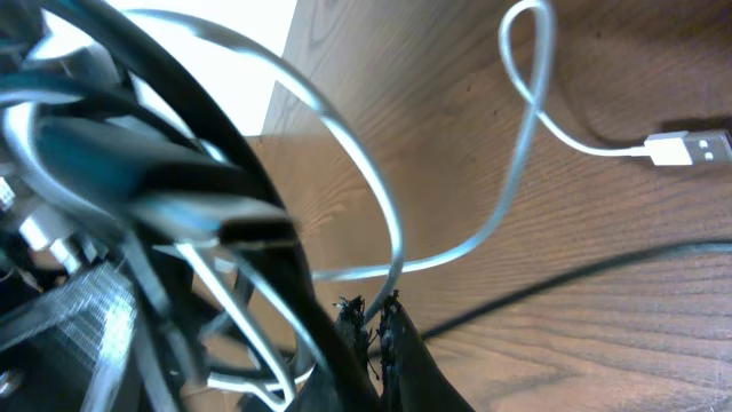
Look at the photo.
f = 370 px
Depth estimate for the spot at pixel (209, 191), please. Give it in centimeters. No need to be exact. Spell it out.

eight centimetres

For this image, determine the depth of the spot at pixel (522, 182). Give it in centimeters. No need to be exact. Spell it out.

twenty-three centimetres

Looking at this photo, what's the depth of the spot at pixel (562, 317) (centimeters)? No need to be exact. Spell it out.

twenty-one centimetres

